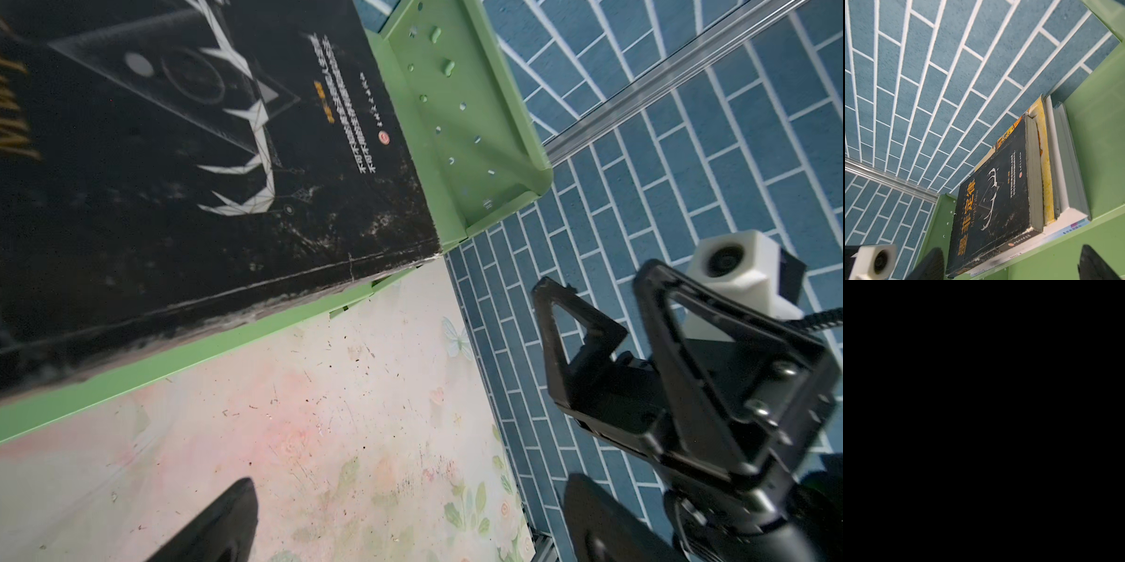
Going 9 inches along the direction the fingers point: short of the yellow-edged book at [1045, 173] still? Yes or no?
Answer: no
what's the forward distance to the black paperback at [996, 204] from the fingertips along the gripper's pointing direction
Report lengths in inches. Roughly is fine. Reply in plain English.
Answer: Along the tool axis, the black paperback at [996, 204] sits beyond the tool tip by 4 inches.
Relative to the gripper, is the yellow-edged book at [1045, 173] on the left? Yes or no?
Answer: no
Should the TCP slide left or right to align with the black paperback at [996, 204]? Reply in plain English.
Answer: The side of the gripper that the black paperback at [996, 204] is on is the left.
